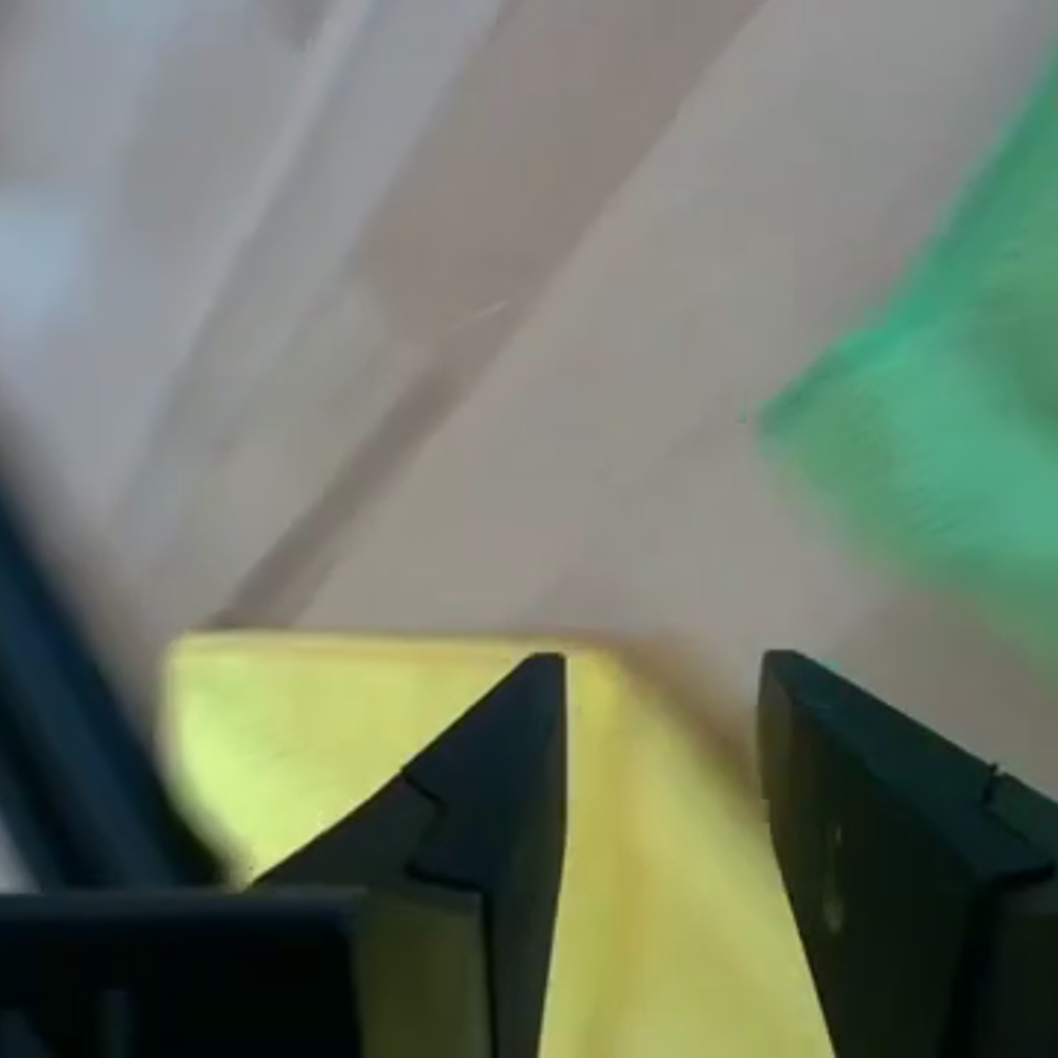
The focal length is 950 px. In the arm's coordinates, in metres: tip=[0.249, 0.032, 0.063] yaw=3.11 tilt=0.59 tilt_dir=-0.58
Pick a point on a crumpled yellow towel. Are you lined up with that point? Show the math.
Crumpled yellow towel: pixel (354, 736)
Spot straight below the gripper: (836, 618)
Gap right in the picture: about -0.121 m
Gap up in the picture: about -0.038 m
Picture right, in the arm's axes = (cos(yaw), sin(yaw)) = (cos(3.11), sin(3.11)) = (-1.000, 0.032)
Picture up, in the arm's axes = (-sin(yaw), cos(yaw)) = (-0.032, -1.000)
Move = gap right * picture right + gap up * picture up = -0.121 * (-1.000, 0.032) + (-0.038) * (-0.032, -1.000) = (0.122, 0.034) m
Target = tip + move = (0.249, 0.032) + (0.122, 0.034) = (0.371, 0.066) m
Distance to move = sqrt(0.122^2 + 0.034^2) = 0.127 m
Lined up (within 0.02 m)? 0.127 >= 0.02, so no
